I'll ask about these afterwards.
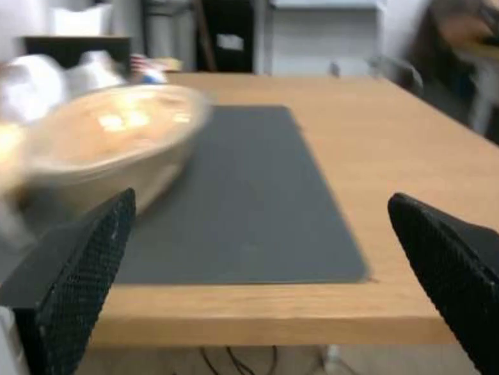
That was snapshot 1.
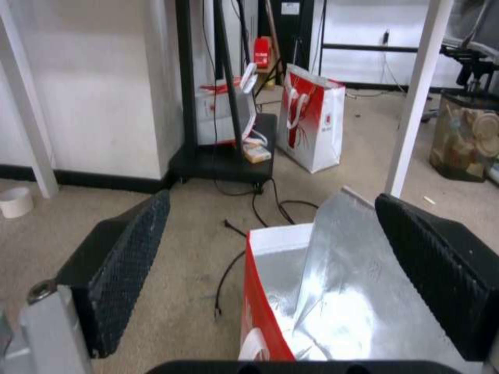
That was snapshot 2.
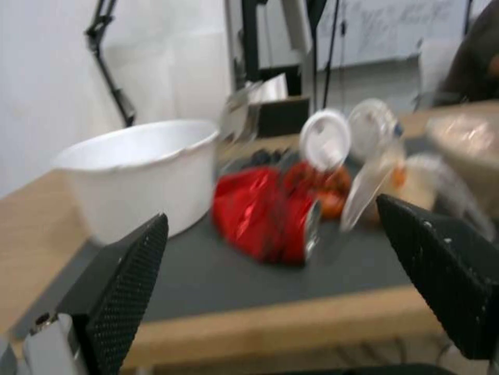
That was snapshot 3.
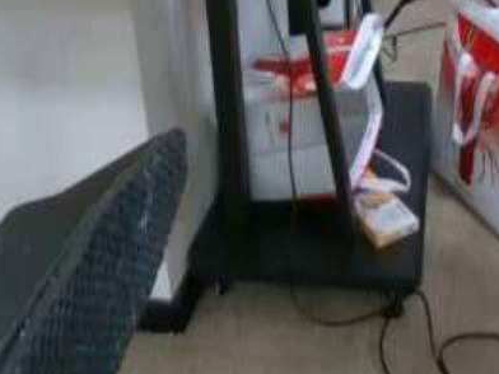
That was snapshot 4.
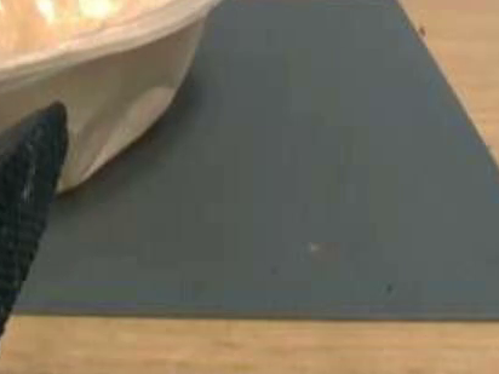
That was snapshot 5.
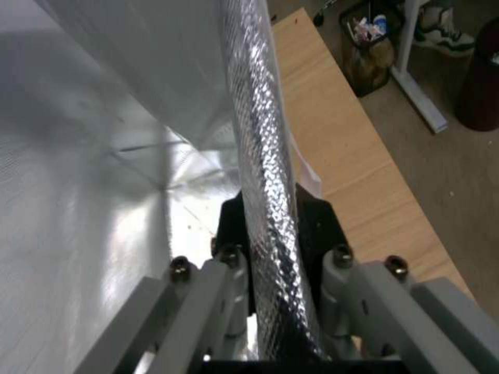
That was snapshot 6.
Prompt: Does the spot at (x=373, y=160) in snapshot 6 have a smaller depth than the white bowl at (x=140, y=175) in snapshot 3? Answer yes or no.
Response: no

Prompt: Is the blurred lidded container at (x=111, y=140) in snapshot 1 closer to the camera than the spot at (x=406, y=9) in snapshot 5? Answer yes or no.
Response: yes

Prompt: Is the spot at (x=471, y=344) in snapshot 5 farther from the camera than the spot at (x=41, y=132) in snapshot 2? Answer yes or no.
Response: no

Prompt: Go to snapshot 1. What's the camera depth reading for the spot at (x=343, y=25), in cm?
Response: 270.0 centimeters

